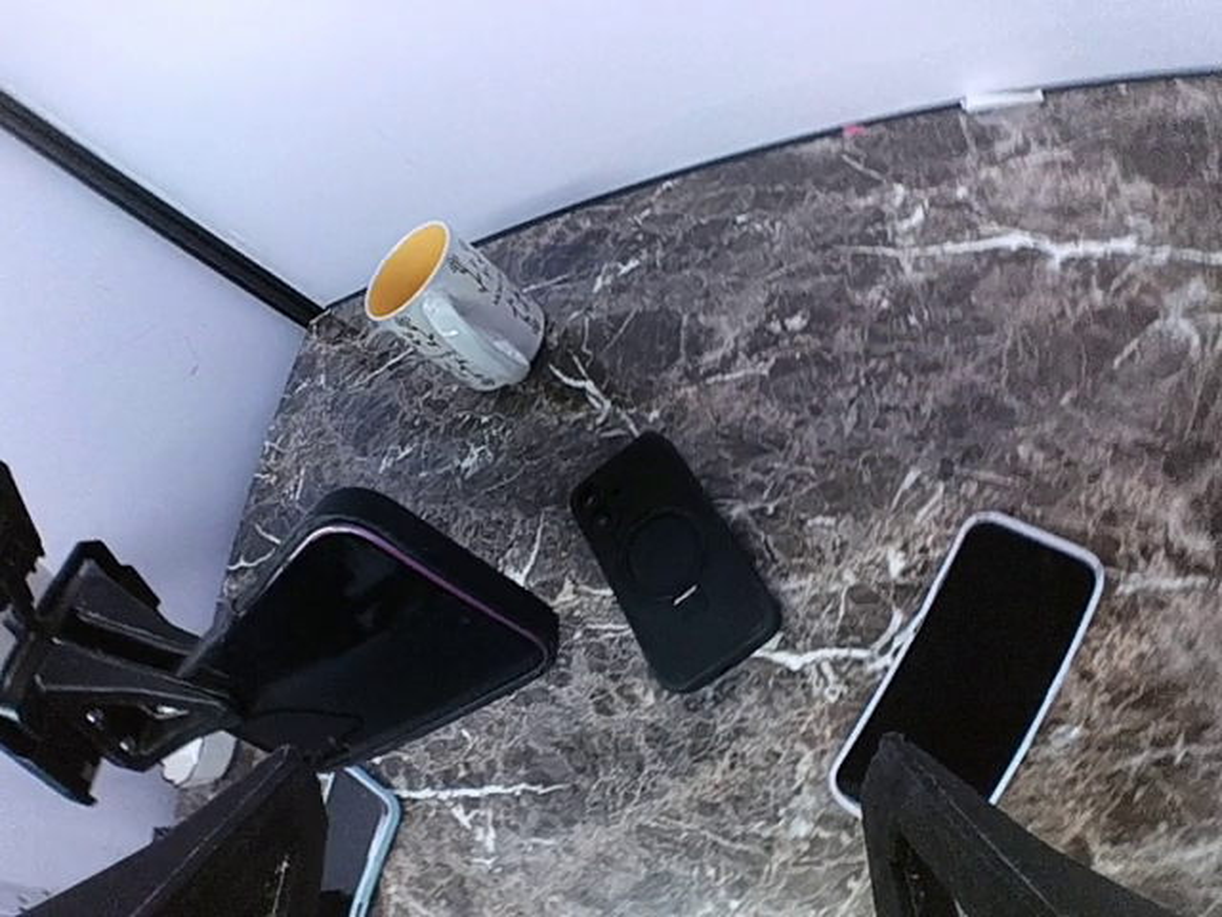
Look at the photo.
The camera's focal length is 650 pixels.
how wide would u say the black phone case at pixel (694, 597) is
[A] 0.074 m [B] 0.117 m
[A]
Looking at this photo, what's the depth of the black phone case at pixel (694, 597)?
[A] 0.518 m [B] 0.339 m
[B]
